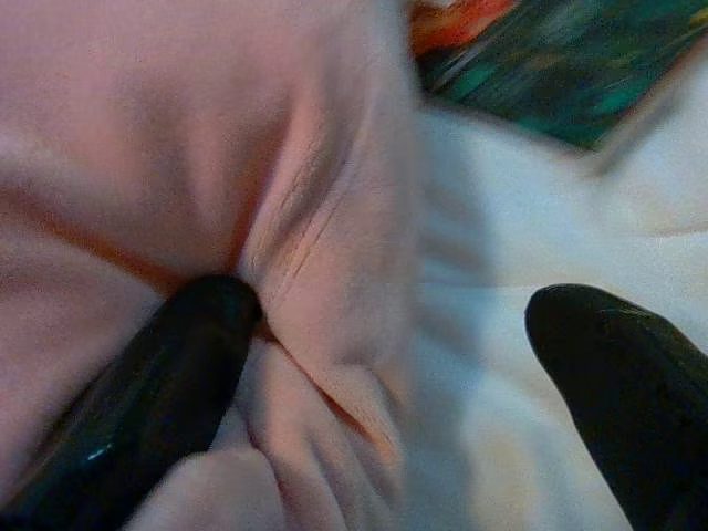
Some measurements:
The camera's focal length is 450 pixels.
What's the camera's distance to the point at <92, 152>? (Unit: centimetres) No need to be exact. I'd say 7 centimetres.
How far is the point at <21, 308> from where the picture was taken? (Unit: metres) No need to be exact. Somewhere near 0.07 metres.
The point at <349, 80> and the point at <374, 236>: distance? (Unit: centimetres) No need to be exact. roughly 3 centimetres
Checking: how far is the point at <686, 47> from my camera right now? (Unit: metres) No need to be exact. Somewhere near 0.16 metres.
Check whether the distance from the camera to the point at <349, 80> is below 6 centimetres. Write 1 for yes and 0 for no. 0
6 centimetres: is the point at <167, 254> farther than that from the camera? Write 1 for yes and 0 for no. 1
